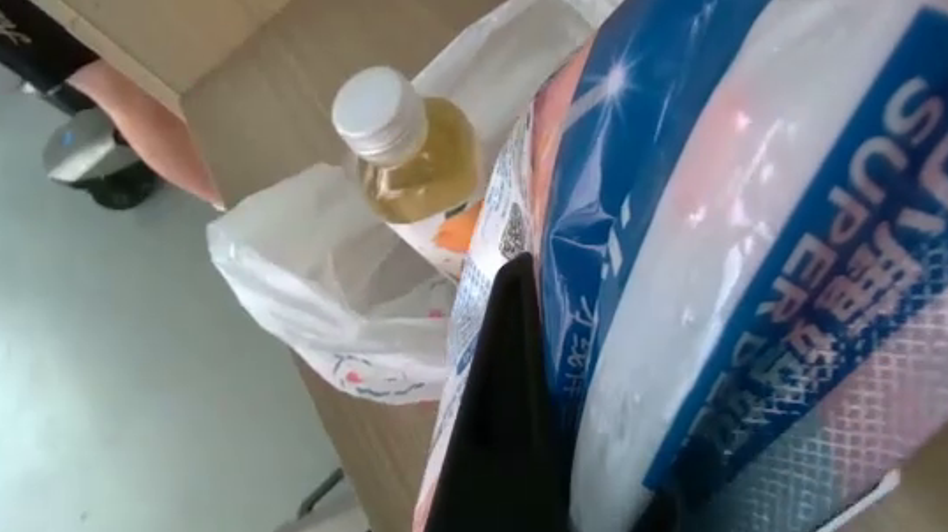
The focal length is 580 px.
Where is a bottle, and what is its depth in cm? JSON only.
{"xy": [406, 131], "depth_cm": 25.1}
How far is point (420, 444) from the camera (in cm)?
38.2
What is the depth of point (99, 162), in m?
1.511
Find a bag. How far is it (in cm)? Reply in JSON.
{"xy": [332, 284], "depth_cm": 32.9}
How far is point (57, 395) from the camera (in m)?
1.631
